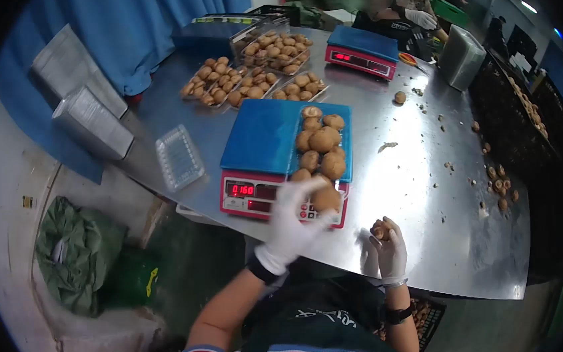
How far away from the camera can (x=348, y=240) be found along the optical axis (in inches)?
17.98

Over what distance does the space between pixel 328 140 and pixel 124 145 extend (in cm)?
75.6

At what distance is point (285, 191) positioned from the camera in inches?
12.29

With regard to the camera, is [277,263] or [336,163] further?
[336,163]

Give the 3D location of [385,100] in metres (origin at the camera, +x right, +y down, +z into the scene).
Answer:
(0.391, -0.292, 0.668)

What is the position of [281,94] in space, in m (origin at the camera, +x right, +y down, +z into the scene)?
(-0.002, -0.269, 0.638)

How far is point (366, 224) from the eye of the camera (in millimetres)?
471

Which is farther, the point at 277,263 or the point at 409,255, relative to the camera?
the point at 409,255

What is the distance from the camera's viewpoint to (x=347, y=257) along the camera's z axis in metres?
0.438

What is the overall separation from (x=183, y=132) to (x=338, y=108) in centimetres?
50.1

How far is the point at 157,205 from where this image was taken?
4.393ft

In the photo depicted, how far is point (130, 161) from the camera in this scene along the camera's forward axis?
62.7 cm

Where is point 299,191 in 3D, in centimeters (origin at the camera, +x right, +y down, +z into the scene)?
(2.7, 2.3, 29.9)

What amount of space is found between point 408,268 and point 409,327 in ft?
0.559

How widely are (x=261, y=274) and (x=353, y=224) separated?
0.914ft

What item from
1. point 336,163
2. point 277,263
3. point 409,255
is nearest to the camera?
point 277,263

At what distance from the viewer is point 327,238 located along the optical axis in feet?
1.510

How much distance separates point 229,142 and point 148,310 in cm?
139.3

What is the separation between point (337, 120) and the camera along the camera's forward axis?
439 millimetres

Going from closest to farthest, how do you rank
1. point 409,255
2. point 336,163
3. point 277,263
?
1. point 277,263
2. point 336,163
3. point 409,255

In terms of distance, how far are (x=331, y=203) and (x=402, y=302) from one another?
0.894 feet

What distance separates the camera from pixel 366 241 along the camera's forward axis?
454 millimetres
